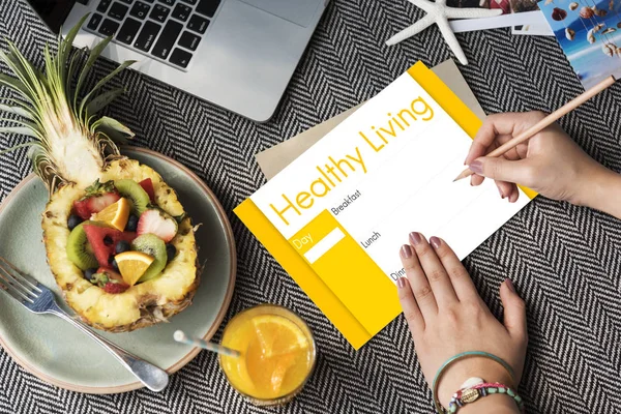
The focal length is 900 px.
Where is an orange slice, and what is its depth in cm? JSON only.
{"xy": [278, 335], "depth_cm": 83.0}
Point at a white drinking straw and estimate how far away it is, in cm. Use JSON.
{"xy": [205, 345], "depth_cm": 78.9}
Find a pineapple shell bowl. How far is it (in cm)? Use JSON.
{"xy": [139, 295], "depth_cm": 78.1}
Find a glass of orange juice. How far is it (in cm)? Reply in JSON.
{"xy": [268, 354], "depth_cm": 82.5}
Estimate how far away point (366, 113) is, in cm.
89.7
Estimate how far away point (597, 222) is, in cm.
89.5
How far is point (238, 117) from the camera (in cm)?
89.5
